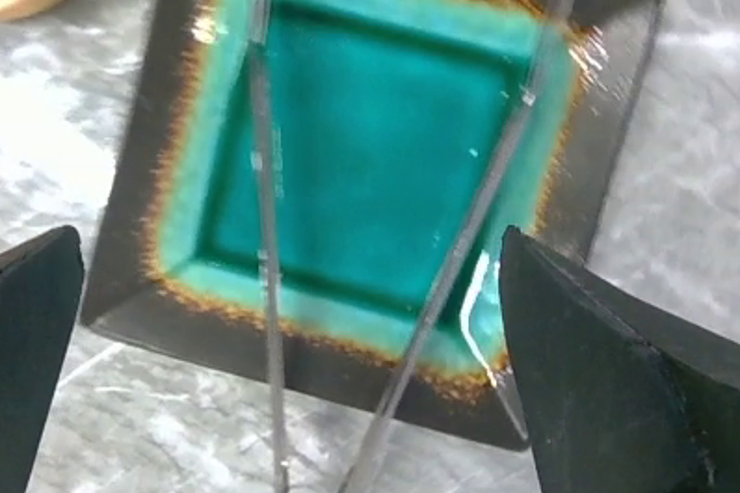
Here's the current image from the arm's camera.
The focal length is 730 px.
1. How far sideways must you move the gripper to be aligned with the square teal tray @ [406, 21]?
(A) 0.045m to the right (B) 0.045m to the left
A
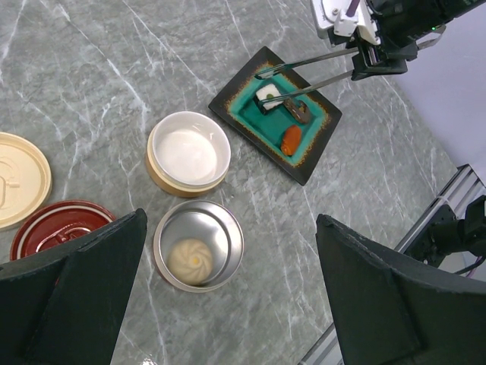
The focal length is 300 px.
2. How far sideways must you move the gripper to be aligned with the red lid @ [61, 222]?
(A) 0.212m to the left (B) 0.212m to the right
A
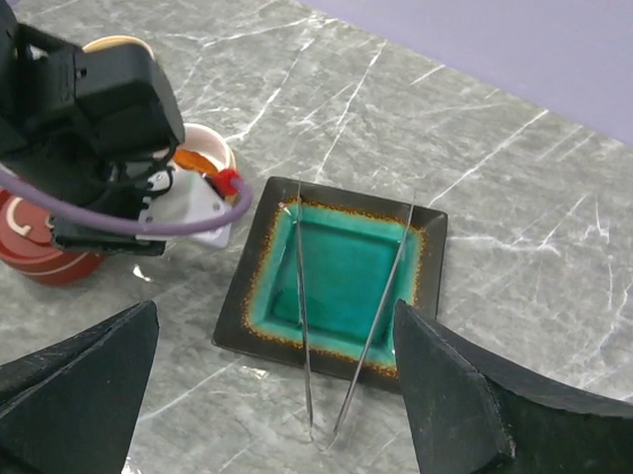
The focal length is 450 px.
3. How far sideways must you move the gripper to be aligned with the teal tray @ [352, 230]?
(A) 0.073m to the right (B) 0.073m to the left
A
